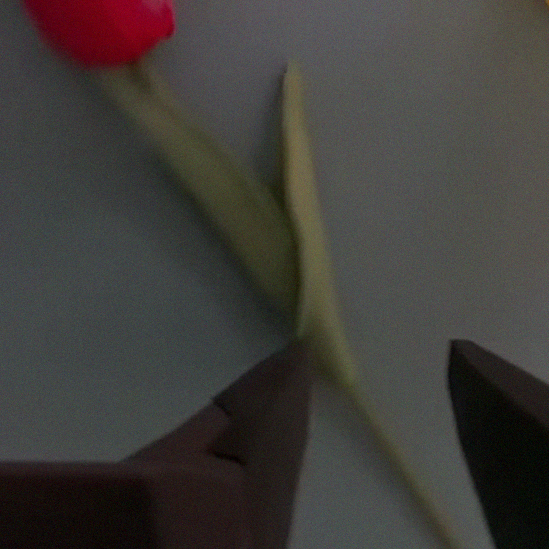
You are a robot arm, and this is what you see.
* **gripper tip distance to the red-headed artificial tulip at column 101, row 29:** 10.8 centimeters
